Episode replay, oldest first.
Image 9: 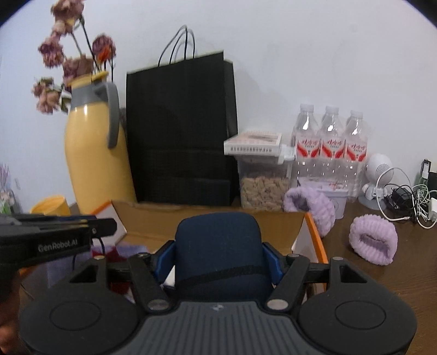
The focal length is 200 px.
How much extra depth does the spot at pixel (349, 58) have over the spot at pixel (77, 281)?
11 inches
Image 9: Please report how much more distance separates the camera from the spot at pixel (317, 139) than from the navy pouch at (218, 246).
11 inches
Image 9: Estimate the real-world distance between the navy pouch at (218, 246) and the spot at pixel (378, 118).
21 inches
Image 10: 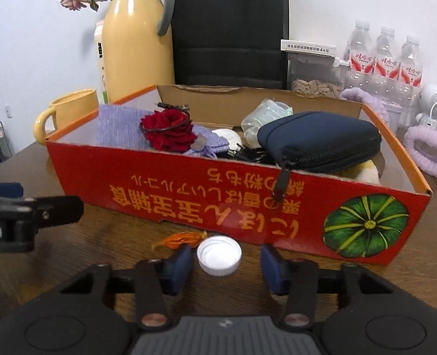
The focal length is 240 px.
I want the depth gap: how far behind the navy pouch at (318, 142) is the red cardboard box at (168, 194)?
2 inches
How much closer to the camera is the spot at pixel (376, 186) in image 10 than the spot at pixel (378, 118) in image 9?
10 inches
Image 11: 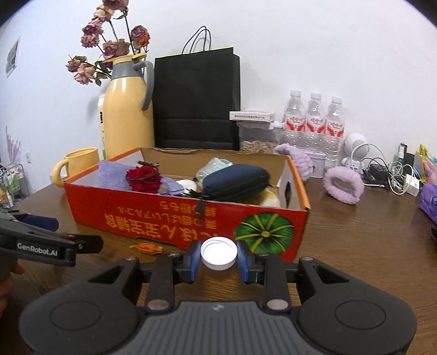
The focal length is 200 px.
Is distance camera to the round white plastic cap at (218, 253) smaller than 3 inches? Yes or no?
no
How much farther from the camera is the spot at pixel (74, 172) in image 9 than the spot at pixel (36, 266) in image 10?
7 inches
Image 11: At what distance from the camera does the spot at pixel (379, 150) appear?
18 inches
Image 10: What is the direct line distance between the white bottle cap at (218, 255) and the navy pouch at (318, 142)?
4 inches
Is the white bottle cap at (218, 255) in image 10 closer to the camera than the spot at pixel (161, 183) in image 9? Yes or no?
yes
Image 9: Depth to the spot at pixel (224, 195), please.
17 inches
